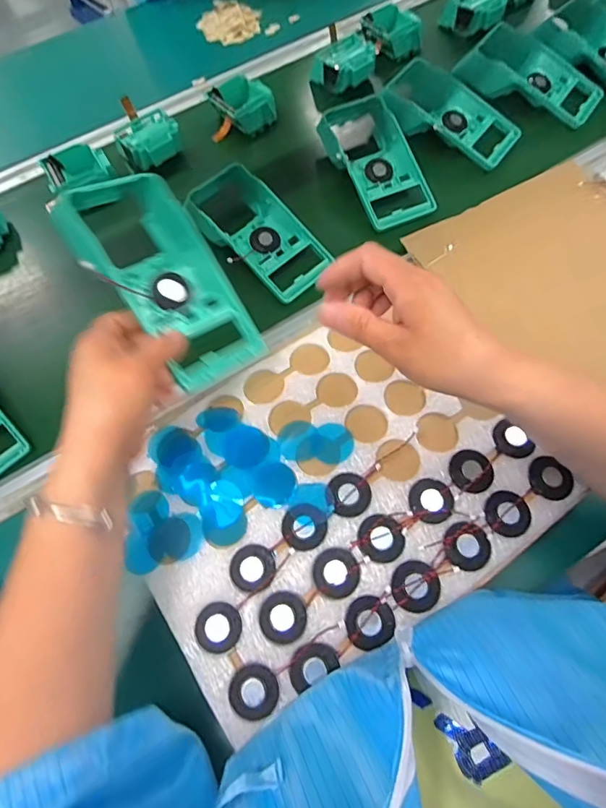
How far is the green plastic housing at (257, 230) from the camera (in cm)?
52.0
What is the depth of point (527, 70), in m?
0.581
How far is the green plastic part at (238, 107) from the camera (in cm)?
63.5
